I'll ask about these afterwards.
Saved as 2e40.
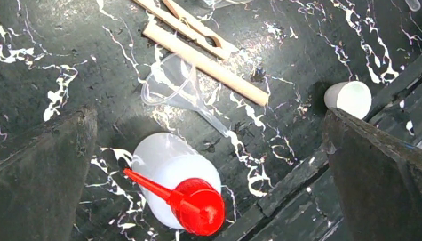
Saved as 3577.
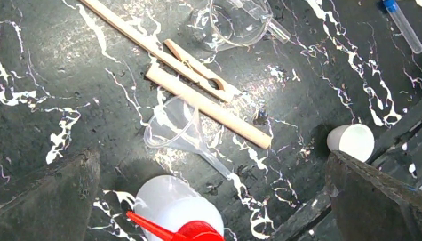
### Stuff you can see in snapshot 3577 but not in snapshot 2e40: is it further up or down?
up

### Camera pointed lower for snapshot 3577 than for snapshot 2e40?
no

